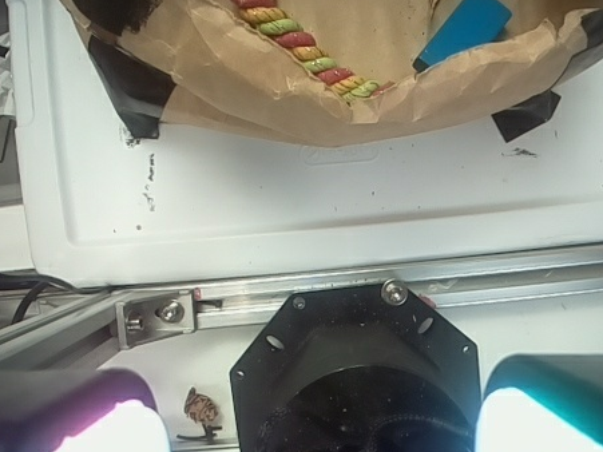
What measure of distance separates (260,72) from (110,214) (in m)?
0.181

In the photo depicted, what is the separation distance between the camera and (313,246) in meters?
0.288

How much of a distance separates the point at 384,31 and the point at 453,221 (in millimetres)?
133

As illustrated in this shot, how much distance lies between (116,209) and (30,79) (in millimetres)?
112

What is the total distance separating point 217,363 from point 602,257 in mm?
266

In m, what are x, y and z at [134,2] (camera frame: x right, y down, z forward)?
(-0.064, -0.086, 0.166)

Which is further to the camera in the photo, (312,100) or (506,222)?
(506,222)

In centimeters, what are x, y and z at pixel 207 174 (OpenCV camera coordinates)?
(-6.2, -3.4, 29.3)

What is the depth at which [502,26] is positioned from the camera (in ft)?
0.891

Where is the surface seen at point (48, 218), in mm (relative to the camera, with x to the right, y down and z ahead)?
(-173, -5, 297)

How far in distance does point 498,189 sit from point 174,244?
0.706 ft

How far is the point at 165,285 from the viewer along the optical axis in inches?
11.58

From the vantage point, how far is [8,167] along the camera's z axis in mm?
454

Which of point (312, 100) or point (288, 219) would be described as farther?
point (288, 219)

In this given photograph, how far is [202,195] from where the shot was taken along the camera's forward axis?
293 millimetres

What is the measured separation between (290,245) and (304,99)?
0.138 metres

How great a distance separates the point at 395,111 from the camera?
0.570 feet

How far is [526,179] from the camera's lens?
28.4 centimetres

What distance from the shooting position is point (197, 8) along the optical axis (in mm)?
162

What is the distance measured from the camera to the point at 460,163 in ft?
0.938
